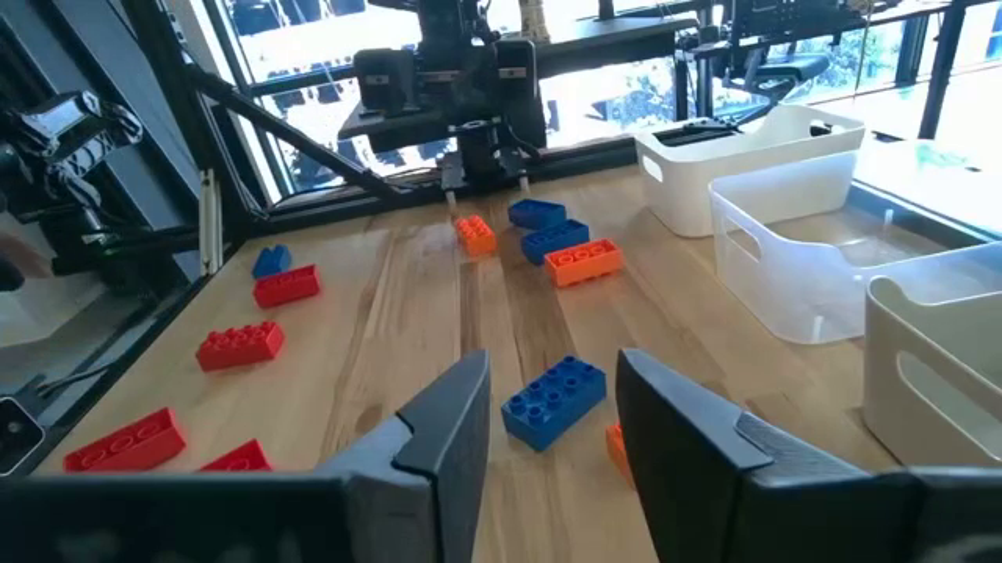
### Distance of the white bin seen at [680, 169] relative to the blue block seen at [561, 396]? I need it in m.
About 0.275 metres

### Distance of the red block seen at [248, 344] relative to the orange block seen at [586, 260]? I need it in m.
About 0.303 metres

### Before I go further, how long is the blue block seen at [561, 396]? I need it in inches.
About 2.6 inches

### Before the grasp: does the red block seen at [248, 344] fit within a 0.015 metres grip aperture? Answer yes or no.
No

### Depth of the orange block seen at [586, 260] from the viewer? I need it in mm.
About 461 millimetres

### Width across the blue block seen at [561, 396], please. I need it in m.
About 0.034 metres

